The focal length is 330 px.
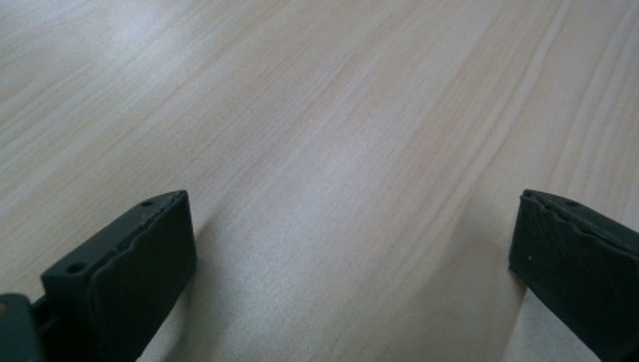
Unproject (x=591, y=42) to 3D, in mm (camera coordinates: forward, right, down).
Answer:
(139, 116, -59)

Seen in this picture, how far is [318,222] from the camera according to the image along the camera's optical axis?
10.4 centimetres

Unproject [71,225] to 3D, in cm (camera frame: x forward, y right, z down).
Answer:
(10.4, -7.9, 1.4)

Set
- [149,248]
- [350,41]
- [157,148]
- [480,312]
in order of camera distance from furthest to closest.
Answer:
[350,41], [157,148], [480,312], [149,248]

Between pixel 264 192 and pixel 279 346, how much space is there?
0.05 meters

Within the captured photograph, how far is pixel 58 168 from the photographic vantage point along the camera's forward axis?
113 millimetres

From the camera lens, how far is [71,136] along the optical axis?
118mm

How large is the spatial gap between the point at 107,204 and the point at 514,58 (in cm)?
16.5

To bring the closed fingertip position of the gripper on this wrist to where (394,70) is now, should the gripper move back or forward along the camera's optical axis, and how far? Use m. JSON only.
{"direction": "forward", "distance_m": 0.019}

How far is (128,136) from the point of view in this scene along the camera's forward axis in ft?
0.39

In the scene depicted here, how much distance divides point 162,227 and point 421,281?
7.2cm

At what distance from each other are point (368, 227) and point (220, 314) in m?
0.05

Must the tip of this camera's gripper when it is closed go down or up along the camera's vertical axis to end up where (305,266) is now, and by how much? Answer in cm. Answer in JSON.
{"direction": "down", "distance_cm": 1.8}

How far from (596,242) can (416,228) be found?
4.8cm

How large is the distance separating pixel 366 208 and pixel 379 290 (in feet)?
0.08

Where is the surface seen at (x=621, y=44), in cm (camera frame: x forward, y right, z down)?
(13.8, 12.8, -5.8)

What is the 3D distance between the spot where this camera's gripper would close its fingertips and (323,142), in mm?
23

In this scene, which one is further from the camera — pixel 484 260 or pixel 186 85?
pixel 186 85

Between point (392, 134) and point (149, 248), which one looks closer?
point (149, 248)

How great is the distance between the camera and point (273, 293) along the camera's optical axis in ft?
0.31

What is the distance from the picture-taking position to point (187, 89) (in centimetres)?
12.8

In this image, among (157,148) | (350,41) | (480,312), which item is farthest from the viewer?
(350,41)

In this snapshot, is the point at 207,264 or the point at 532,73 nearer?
the point at 207,264

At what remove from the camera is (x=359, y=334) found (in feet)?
0.30

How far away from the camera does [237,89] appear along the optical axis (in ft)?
0.42

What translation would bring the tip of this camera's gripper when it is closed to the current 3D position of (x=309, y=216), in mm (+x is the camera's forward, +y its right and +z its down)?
(-8, -13, 4)

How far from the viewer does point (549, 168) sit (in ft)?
0.37
